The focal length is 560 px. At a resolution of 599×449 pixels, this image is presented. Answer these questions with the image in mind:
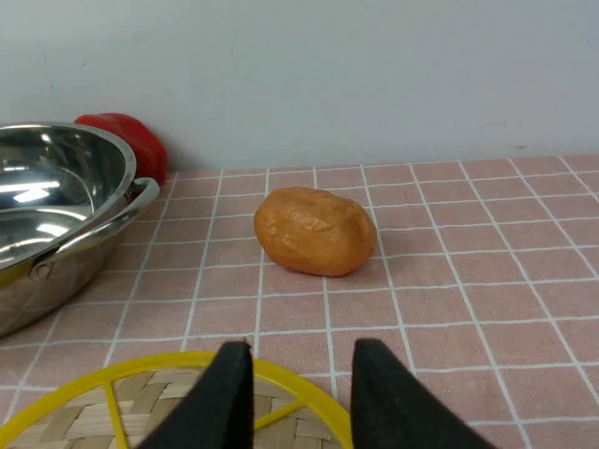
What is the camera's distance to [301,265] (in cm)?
38.4

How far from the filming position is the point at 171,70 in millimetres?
499

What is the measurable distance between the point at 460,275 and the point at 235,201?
0.208 meters

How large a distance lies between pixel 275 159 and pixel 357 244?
0.676 ft

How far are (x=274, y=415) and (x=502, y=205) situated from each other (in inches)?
10.95

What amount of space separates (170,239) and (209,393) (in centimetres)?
36.9

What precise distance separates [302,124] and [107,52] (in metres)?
0.182

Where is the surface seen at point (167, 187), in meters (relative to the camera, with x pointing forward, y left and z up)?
(0.533, 0.125, 0.035)

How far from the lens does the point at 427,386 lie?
30.5 cm

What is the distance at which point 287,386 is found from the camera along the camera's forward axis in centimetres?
29.2

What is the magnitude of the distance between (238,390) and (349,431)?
0.609 ft

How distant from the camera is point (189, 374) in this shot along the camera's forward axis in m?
0.305

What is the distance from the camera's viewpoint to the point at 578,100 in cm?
51.1

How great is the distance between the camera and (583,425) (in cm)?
27.4

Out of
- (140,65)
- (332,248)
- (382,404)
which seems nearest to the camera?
(382,404)

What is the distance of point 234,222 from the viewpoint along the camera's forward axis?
1.536ft

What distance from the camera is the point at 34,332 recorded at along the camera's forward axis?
0.356 meters

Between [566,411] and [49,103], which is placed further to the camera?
[49,103]

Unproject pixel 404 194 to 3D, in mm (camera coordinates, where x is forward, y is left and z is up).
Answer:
(491, -90, 26)

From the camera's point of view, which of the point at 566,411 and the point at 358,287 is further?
the point at 358,287

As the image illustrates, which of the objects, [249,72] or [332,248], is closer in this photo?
[332,248]

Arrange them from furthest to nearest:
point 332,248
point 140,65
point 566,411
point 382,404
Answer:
point 140,65
point 332,248
point 566,411
point 382,404

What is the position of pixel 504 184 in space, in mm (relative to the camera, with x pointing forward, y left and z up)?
(494, -176, 34)
